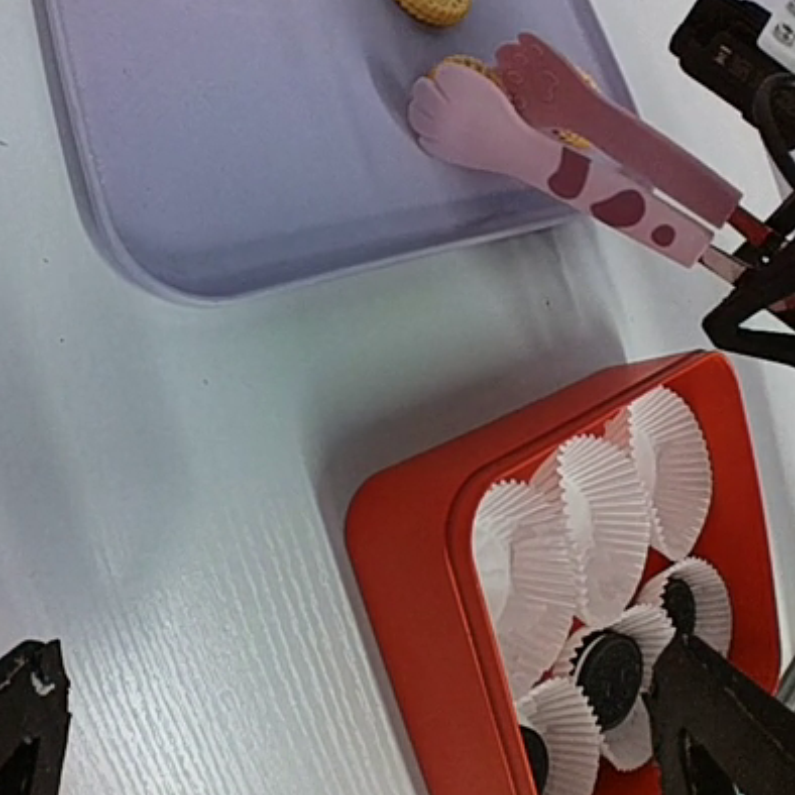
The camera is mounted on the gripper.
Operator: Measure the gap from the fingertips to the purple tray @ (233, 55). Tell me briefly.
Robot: Distance is 21.3 cm.
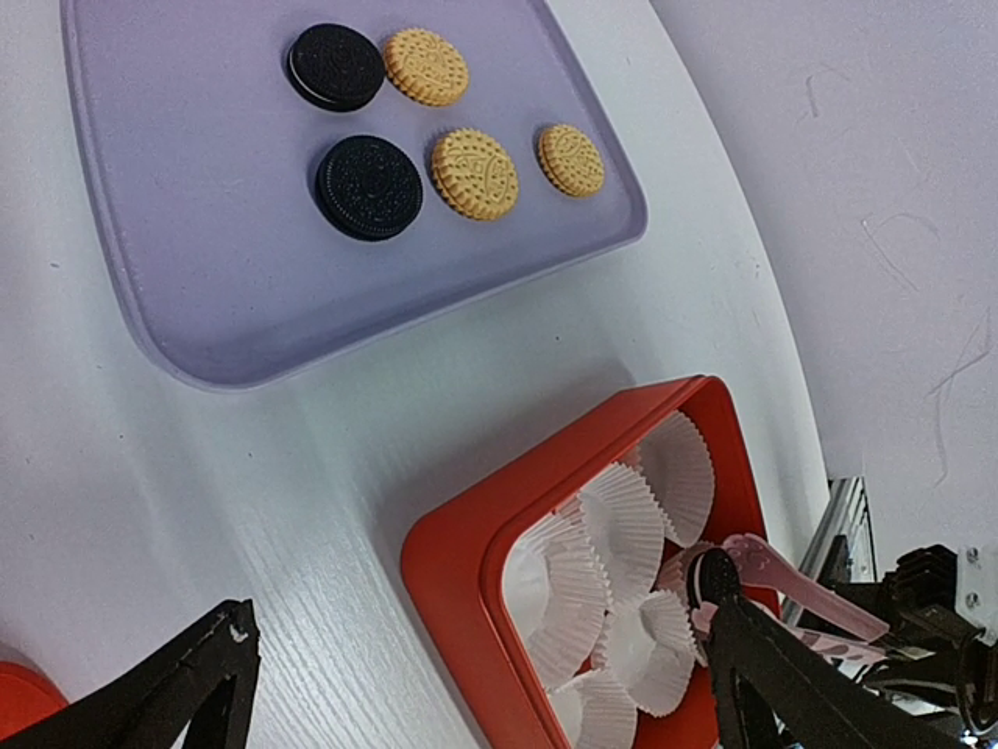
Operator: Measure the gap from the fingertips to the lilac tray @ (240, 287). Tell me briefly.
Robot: Distance is 14.6 cm.
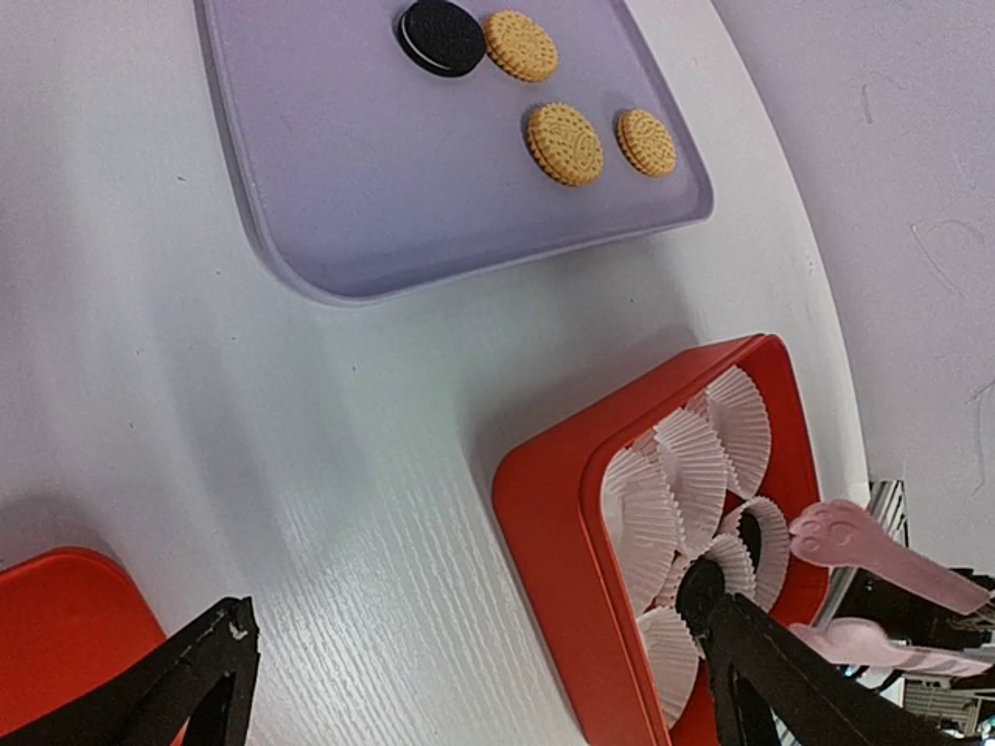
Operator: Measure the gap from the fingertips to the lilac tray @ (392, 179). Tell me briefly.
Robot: Distance is 17.8 cm.
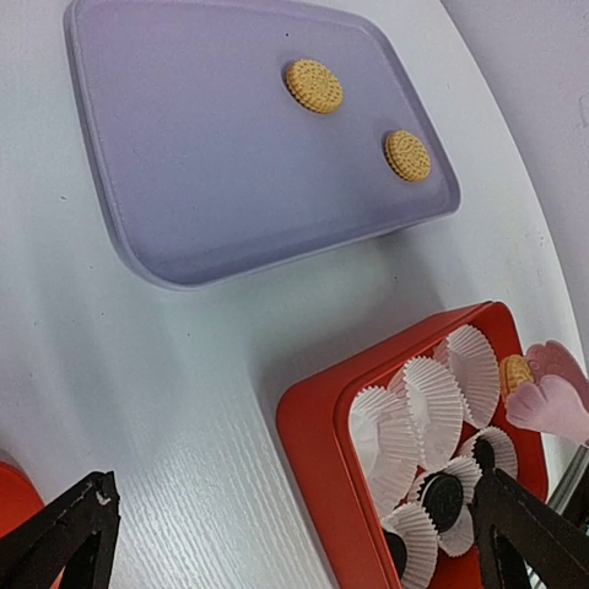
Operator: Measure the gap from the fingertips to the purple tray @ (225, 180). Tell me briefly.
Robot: Distance is 19.2 cm.
